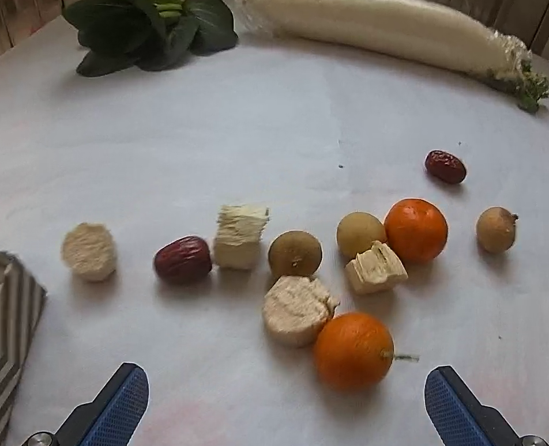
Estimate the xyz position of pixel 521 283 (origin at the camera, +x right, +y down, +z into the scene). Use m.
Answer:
(0.148, 0.031, 0.174)

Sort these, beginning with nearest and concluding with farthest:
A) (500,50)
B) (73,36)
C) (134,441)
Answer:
(134,441) → (500,50) → (73,36)

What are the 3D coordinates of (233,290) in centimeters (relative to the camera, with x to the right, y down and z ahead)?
(-1.9, 3.1, 16.3)

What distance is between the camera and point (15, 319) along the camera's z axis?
5.01 inches

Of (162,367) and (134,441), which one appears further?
(162,367)

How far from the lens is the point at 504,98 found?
0.31 m

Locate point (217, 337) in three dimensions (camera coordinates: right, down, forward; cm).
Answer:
(-2.5, 5.0, 14.9)

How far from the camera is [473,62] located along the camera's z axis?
11.95 inches

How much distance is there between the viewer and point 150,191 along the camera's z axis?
0.652ft

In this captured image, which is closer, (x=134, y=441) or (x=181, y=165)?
(x=134, y=441)

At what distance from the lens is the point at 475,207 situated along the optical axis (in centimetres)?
20.7

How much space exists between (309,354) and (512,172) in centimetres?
21.9

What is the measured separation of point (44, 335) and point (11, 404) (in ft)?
0.13

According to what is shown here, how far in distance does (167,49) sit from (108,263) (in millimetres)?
220

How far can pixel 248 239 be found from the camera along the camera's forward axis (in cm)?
15.2

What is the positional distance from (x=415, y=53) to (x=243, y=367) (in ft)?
1.08

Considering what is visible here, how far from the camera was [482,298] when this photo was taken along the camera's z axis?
0.548 feet

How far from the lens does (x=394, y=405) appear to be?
0.13m

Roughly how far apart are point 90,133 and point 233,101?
109 mm

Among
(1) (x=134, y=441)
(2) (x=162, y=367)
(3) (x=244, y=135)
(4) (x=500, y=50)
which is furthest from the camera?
(4) (x=500, y=50)

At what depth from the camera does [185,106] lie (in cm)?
25.1

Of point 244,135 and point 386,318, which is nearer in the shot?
point 386,318
